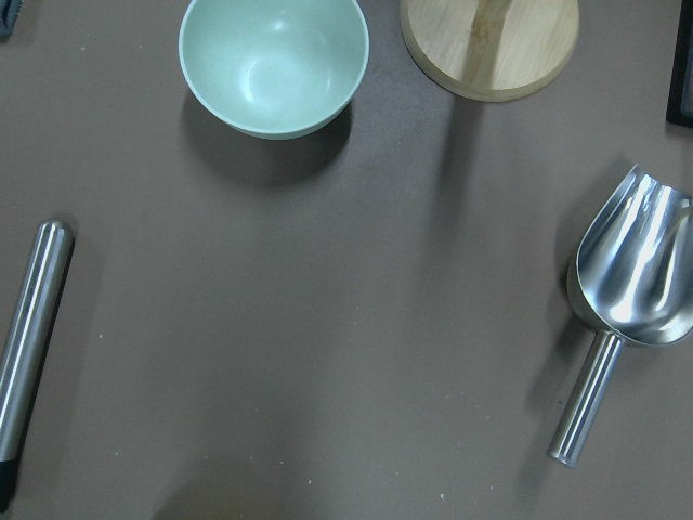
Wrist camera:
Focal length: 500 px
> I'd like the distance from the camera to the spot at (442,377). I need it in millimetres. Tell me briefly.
In camera coordinates, the spot at (442,377) has a depth of 378 millimetres.
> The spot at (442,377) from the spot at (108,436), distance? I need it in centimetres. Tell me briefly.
A string stretched from the spot at (442,377) to the spot at (108,436) would measure 24.9 centimetres.
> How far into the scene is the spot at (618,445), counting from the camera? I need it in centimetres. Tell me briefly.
Relative to the camera, the spot at (618,445) sits at a depth of 37.5 centimetres.
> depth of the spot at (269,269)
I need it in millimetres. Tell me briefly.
The z-distance from the camera to the spot at (269,269) is 387 millimetres.
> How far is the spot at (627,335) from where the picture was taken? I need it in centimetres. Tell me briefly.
The range from the camera to the spot at (627,335) is 36.0 centimetres.
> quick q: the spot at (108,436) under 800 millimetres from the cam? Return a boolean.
true
